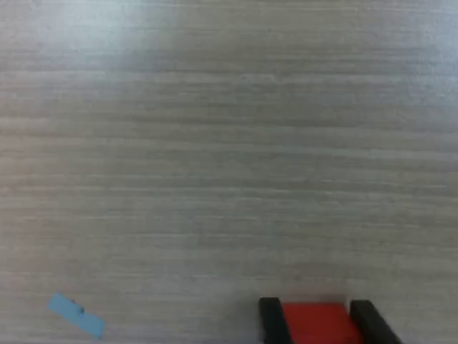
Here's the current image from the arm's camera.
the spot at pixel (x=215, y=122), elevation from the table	0.0 cm
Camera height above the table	16.1 cm
